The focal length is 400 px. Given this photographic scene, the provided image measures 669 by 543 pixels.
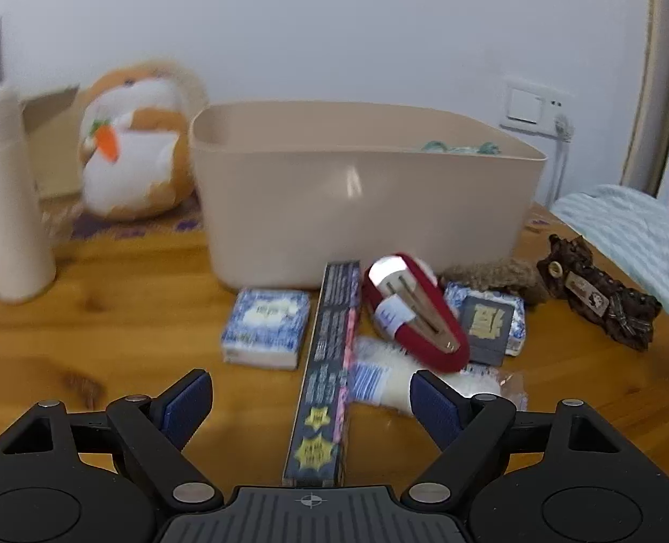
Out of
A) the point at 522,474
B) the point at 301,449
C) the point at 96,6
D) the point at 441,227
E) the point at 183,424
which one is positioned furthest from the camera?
the point at 96,6

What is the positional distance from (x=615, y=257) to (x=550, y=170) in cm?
28.7

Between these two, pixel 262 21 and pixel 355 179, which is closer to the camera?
pixel 355 179

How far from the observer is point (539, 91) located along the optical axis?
1.923 ft

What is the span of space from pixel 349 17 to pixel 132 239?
408 mm

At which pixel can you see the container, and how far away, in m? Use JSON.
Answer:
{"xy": [367, 198], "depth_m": 0.264}

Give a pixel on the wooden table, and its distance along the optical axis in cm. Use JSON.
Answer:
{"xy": [45, 316], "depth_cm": 25.8}

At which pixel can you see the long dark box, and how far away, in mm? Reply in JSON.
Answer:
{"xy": [329, 359], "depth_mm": 214}

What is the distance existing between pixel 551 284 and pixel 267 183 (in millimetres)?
268

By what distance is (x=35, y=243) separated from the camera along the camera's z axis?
268 millimetres

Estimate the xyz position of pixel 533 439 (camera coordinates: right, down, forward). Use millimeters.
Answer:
(52, 42, 87)

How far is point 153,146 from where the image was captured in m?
0.350

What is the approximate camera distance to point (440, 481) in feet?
0.210

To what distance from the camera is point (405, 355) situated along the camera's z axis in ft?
0.764

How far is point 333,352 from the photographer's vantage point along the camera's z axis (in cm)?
21.7

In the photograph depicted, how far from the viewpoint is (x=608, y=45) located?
55.4cm

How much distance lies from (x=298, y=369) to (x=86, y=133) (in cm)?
32.4

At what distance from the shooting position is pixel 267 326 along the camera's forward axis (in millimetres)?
250

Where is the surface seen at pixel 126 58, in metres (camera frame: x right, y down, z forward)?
(-0.278, -0.294, 0.435)

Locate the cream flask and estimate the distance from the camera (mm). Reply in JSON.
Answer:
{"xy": [0, 198], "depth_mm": 223}

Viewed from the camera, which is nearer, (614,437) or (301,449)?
(614,437)
